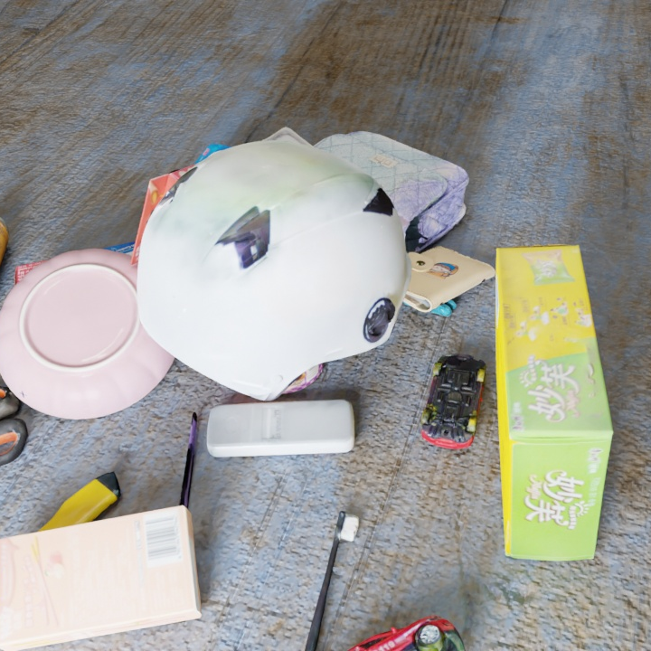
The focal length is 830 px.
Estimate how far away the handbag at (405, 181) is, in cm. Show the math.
Endpoints: (329, 135), (430, 247)
Real size ≈ 17.9 cm
Size in pixels = √((430 - 329)² + (247 - 135)²) = 151 px
Depth = focal length · real size / size in pixels = 830 · 17.9 / 151 = 98.4 cm
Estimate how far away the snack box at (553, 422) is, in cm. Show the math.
Endpoints: (547, 245), (561, 560)
Real size ≈ 25.4 cm
Size in pixels = √((561 - 547)² + (560 - 245)²) = 315 px
Depth = focal length · real size / size in pixels = 830 · 25.4 / 315 = 66.9 cm
